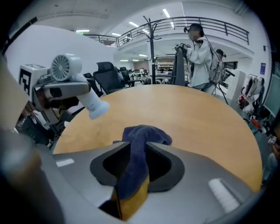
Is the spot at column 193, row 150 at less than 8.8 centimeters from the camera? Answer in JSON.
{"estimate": false}

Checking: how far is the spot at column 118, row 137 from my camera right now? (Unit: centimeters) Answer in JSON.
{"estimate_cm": 17.8}

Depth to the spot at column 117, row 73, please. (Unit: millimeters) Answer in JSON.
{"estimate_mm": 1116}

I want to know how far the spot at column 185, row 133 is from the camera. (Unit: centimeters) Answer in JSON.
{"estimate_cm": 15.9}

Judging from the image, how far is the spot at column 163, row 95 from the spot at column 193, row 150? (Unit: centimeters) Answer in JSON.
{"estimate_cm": 34.2}

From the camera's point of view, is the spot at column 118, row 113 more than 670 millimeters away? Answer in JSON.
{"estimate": false}

